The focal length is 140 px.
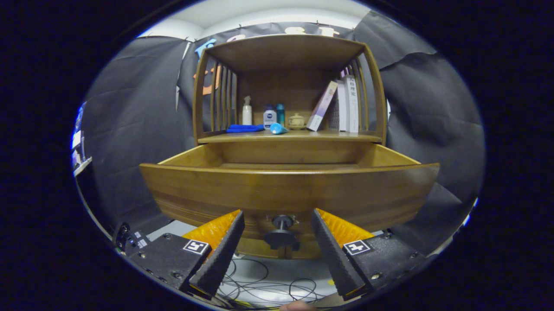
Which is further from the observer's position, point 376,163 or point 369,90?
point 369,90

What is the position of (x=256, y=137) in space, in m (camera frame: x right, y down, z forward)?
(-0.062, -0.060, 0.342)

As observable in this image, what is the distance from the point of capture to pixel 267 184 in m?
0.149

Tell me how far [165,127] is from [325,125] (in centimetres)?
118.0

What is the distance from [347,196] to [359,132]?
1.342ft

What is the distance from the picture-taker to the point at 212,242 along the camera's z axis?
74 mm

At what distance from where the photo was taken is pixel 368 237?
0.072m

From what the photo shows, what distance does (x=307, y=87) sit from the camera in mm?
597

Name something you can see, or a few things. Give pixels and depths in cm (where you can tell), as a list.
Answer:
- small white-and-blue bottle (269,117): 61.0 cm
- brown wooden cabinet (288,86): 60.5 cm
- white spray bottle (247,111): 61.6 cm
- folded blue cloth (245,128): 53.8 cm
- small beige lidded pot (296,121): 57.6 cm
- dark round knob (281,236)

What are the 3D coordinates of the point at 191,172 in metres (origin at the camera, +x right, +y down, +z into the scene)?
(-0.117, 0.022, 0.155)

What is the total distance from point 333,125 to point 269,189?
20.70 inches

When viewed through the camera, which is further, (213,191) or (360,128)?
(360,128)

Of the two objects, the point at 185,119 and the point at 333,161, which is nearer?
the point at 333,161

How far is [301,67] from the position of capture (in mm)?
533

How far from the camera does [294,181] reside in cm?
14.6

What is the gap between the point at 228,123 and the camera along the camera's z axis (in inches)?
22.69

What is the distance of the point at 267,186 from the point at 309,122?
0.479 m

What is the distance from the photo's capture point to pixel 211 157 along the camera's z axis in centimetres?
40.0
